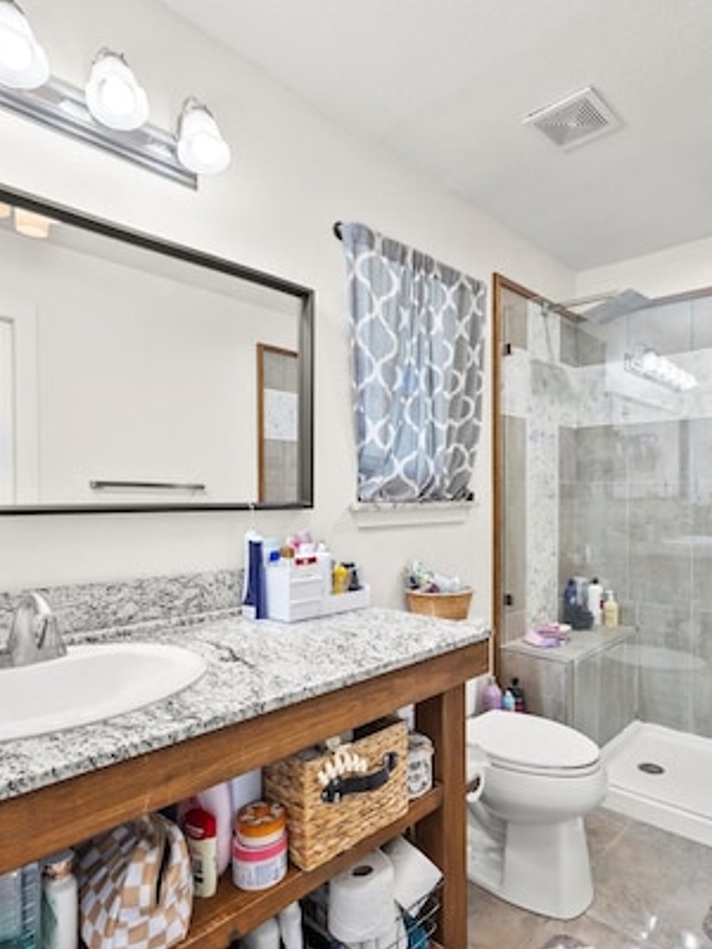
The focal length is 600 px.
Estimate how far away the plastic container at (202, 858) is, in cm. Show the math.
Opposite edges: (198, 806), (203, 898)
True span ≈ 15.9 cm
Apparent span = √((203 - 198)² + (898 - 806)²) = 92 px
Distance = focal length × true span / apparent span = 600 × 15.9 / 92 = 103.7 cm
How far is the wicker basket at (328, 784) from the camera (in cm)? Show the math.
Opposite edges: (264, 793), (409, 732)
True span ≈ 30.4 cm
Apparent span = √((409 - 264)² + (793 - 732)²) = 157 px
Distance = focal length × true span / apparent span = 600 × 30.4 / 157 = 116.2 cm
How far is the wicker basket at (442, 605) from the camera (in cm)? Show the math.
Opposite edges: (405, 605), (471, 604)
True span ≈ 22.0 cm
Apparent span = √((471 - 405)² + (605 - 604)²) = 66 px
Distance = focal length × true span / apparent span = 600 × 22.0 / 66 = 200.0 cm
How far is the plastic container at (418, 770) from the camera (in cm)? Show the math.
Opposite edges: (420, 733), (418, 798)
True span ≈ 14.8 cm
Apparent span = √((420 - 418)² + (798 - 733)²) = 65 px
Distance = focal length × true span / apparent span = 600 × 14.8 / 65 = 136.6 cm
